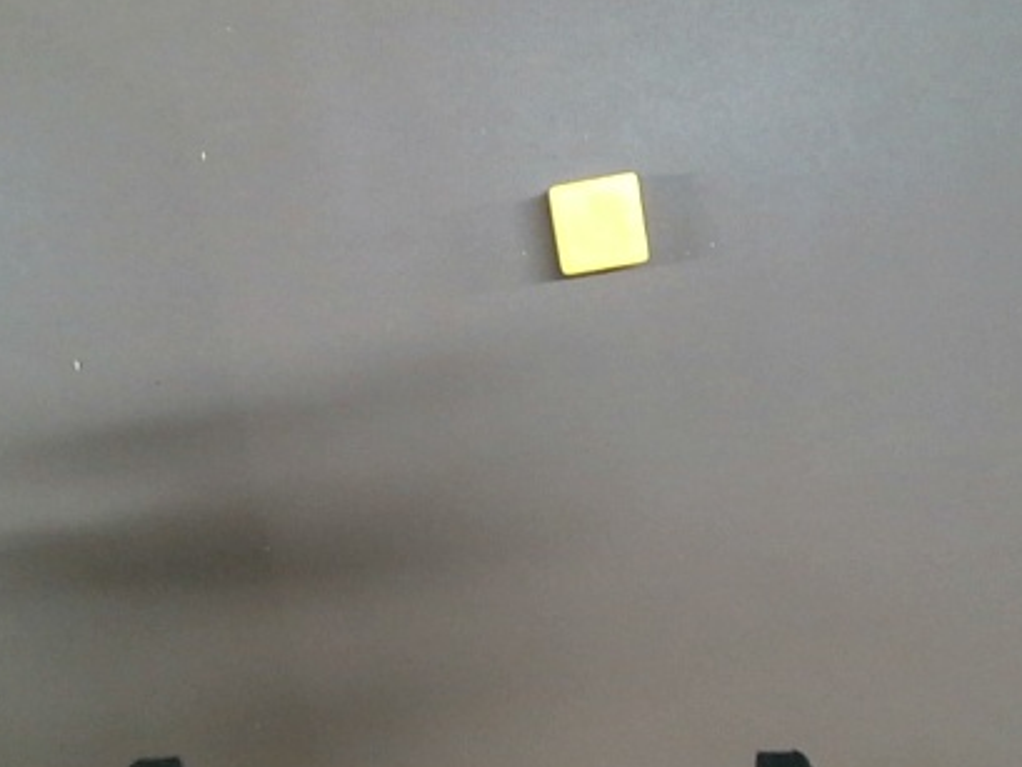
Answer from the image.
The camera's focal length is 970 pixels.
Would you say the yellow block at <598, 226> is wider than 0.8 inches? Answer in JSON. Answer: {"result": true}
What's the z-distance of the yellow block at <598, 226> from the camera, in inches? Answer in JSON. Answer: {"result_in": 21.2}
